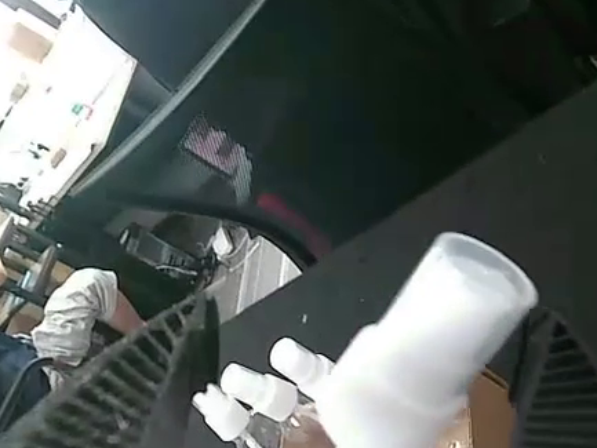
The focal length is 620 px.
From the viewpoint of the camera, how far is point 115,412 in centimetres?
9.7

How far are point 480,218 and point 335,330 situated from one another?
15.2 cm

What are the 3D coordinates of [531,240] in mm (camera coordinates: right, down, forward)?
(145, 10, 403)

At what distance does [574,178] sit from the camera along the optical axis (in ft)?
1.300

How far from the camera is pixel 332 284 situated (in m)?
0.546

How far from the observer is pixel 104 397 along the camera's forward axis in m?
0.099

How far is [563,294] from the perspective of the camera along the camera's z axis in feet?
1.215

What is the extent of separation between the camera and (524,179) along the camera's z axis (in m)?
0.426

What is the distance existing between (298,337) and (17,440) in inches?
18.63

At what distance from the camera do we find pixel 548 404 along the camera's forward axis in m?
0.094

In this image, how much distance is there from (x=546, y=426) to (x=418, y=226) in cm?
40.5

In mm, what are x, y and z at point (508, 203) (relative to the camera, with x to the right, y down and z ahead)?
(140, -14, 429)

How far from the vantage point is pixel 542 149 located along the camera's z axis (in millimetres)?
425

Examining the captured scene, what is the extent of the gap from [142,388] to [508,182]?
0.379 m

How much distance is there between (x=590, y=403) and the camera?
9.3cm

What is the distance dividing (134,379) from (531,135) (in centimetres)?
39.2

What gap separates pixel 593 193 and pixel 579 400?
0.321 meters

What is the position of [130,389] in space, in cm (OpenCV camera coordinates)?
(-2.8, 2.7, 10.2)
